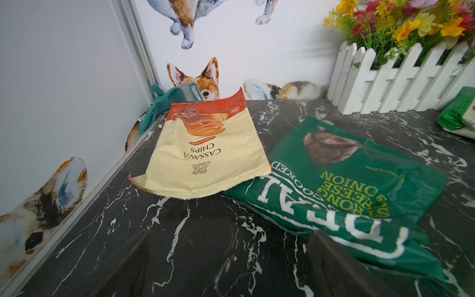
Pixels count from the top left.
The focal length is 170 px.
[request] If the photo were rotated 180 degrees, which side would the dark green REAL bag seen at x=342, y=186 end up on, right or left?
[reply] Left.
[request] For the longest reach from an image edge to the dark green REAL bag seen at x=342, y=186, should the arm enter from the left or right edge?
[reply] Left.
